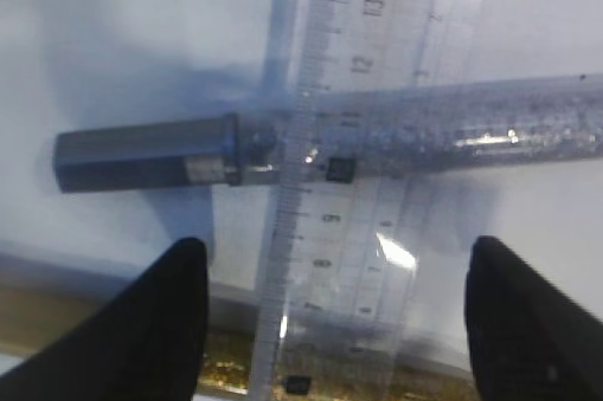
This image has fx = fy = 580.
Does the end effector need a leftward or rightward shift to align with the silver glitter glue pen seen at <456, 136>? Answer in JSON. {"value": "right"}
